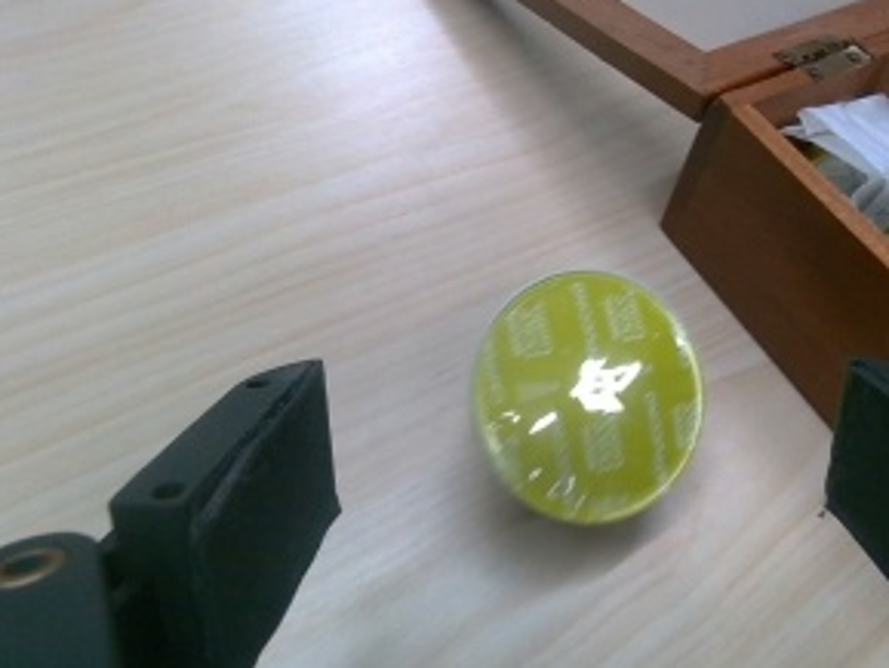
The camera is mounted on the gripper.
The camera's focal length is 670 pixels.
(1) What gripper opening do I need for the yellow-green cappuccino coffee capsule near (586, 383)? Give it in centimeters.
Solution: 4.8
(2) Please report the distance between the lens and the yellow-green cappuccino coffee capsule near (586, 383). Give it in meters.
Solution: 0.135
